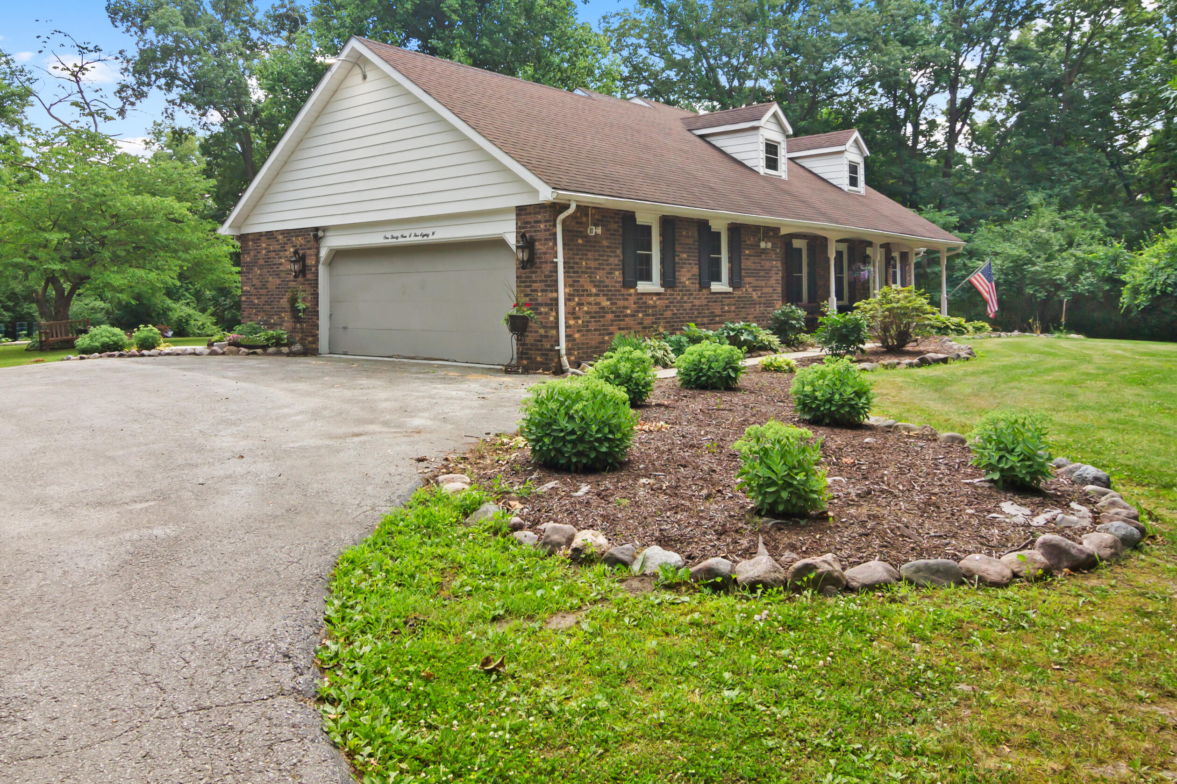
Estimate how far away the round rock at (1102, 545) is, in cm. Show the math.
Edge pixels: (1082, 544), (1121, 544)
Physical size ~ 21.9 cm
Size in the image = 1121 - 1082 = 39 px
Focal length ~ 770 px
Distance from the camera = focal length * physical size / size in the image = 770 * 21.9 / 39 = 432.4 cm
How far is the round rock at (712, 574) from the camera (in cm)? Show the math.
Edge pixels: (689, 573), (735, 573)
Physical size ~ 23.2 cm
Size in the image = 735 - 689 = 46 px
Distance from the camera = focal length * physical size / size in the image = 770 * 23.2 / 46 = 388.3 cm
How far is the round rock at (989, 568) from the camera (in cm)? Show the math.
Edge pixels: (958, 563), (1013, 576)
Physical size ~ 28.4 cm
Size in the image = sqrt((1013 - 958)**2 + (576 - 563)**2) = 57 px
Distance from the camera = focal length * physical size / size in the image = 770 * 28.4 / 57 = 383.6 cm
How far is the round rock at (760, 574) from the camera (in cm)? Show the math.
Edge pixels: (734, 572), (784, 571)
Physical size ~ 24.5 cm
Size in the image = sqrt((784 - 734)**2 + (572 - 571)**2) = 50 px
Distance from the camera = focal length * physical size / size in the image = 770 * 24.5 / 50 = 377.3 cm
